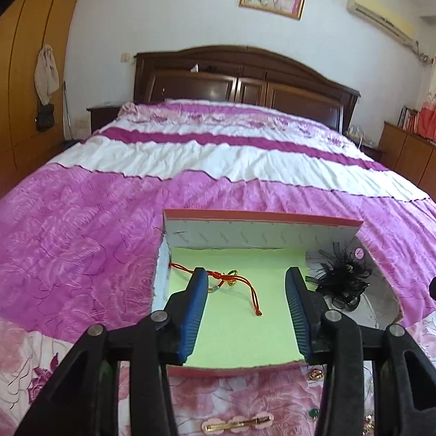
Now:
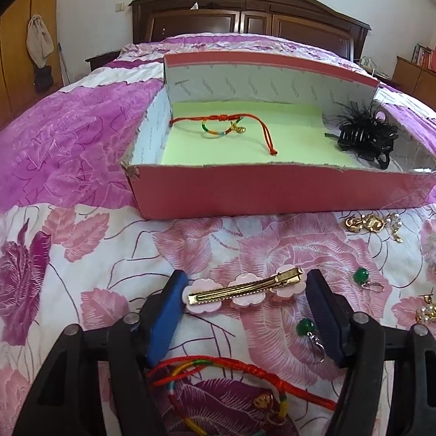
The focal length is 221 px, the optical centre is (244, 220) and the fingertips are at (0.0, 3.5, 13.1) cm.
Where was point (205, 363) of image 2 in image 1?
out of view
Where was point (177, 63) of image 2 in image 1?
[176, 217]
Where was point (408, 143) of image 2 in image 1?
[380, 283]
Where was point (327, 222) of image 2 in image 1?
[294, 376]
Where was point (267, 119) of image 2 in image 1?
[256, 267]
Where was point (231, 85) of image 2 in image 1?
[225, 236]
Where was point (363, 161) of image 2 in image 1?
[336, 305]
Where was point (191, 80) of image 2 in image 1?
[188, 231]
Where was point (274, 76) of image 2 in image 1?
[265, 229]
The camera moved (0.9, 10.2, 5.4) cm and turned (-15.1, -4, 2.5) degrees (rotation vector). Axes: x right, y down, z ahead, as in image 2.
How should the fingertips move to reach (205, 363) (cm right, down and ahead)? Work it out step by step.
Same point in image 1: out of view, so can't triangulate
Estimated depth ≈ 8.6 cm
Right of the camera ≈ -1.8 cm
Down from the camera ≈ 6.7 cm
From the fingertips = (right, down, depth) - fingertips = (-1.8, 6.7, 8.6) - (0.0, 3.5, 13.1) = (-1.8, 3.2, -4.5) cm
If I closed now, would that point be between the fingertips? no
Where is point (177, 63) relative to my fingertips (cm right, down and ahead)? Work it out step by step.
Same point in image 1: (176, 217)
Lens distortion: too large to triangulate
Estimated depth ≈ 18.3 cm
Right of the camera ≈ -7.1 cm
Down from the camera ≈ -16.7 cm
From the fingertips = (right, down, depth) - fingertips = (-7.1, -16.7, 18.3) - (0.0, 3.5, 13.1) = (-7.1, -20.2, 5.2) cm
If I closed now, would that point be between the fingertips? no
